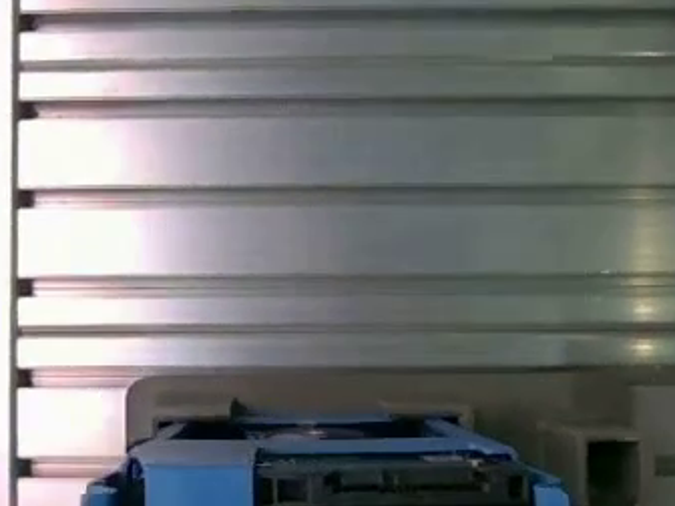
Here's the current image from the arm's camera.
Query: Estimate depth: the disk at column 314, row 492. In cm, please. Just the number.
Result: 19.1
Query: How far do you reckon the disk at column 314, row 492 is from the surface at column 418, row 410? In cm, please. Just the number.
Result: 14.5
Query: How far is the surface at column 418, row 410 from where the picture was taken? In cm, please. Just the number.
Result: 33.0
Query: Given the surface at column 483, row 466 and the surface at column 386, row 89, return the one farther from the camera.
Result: surface at column 386, row 89
